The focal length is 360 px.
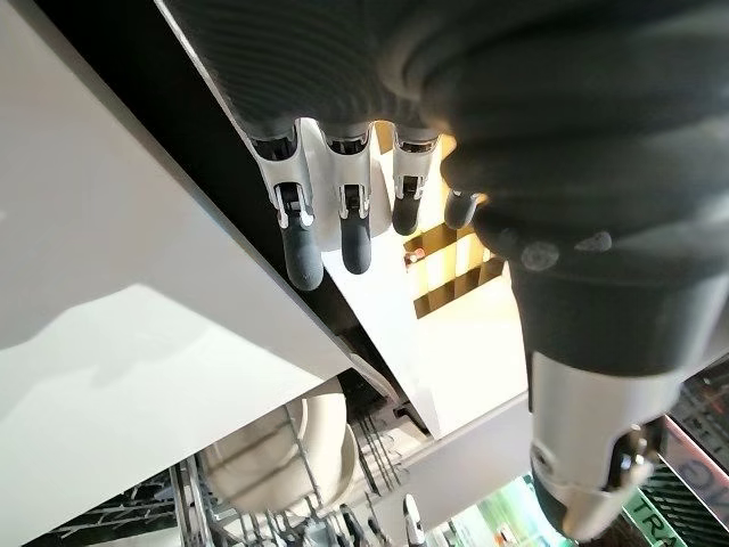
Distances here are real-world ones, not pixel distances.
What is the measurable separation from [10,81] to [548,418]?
0.553 ft

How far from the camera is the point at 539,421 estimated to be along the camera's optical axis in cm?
8.1

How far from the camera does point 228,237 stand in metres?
0.173

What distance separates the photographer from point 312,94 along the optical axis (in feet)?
0.241

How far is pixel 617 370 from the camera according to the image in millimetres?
63

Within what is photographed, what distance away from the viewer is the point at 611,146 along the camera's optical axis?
4.8cm

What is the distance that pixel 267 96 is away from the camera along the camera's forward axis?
7.6 centimetres

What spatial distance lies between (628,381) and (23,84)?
170 mm

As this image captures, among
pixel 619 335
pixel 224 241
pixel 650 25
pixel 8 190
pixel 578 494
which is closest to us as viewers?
pixel 650 25

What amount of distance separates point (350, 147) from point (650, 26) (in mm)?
95

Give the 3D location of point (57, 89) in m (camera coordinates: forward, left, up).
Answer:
(0.105, 0.095, 0.062)

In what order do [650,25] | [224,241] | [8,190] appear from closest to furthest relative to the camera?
[650,25]
[8,190]
[224,241]

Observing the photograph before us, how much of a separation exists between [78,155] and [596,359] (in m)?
0.163

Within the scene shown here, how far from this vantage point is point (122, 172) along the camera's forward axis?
0.431 ft

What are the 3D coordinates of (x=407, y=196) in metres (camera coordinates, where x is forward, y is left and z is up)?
(0.160, -0.016, 0.044)

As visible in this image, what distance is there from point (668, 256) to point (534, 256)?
18 millimetres

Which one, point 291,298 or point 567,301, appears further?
point 291,298

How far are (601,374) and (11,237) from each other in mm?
190

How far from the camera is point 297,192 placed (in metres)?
0.126

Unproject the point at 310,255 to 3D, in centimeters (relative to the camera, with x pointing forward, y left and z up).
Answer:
(14.7, 2.6, 1.6)

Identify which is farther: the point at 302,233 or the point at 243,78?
the point at 302,233

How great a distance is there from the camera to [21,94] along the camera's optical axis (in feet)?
0.334
